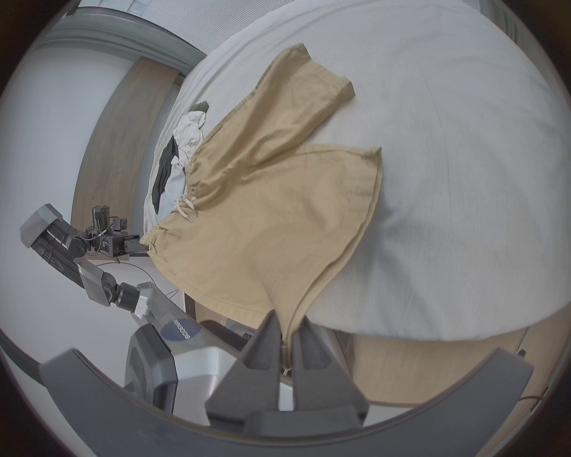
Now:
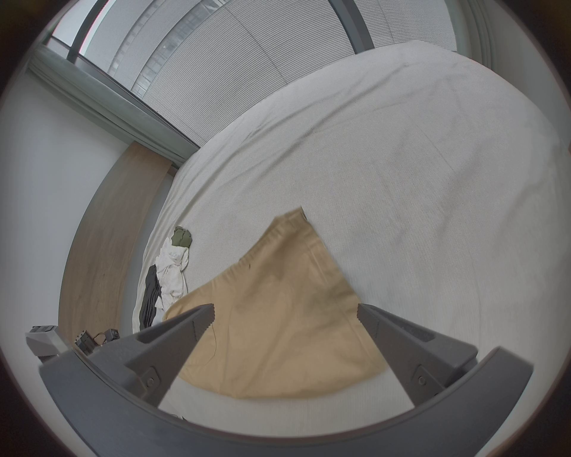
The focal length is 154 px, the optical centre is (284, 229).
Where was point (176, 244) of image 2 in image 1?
[194, 110]
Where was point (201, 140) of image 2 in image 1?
[209, 48]
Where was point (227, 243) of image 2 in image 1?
[243, 89]
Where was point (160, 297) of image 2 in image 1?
[176, 155]
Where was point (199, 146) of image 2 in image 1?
[206, 53]
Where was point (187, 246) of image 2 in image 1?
[204, 111]
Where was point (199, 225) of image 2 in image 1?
[215, 95]
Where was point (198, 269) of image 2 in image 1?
[215, 118]
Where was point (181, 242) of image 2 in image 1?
[199, 108]
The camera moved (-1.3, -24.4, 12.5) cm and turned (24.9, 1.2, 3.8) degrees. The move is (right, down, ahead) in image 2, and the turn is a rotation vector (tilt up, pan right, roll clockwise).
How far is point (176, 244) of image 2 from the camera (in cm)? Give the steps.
In image 1: (194, 110)
Lens distortion: too large to triangulate
Depth by eye ≈ 44.3 cm
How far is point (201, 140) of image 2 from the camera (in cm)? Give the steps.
In image 1: (209, 48)
Lens distortion: too large to triangulate
Depth by eye ≈ 103.6 cm
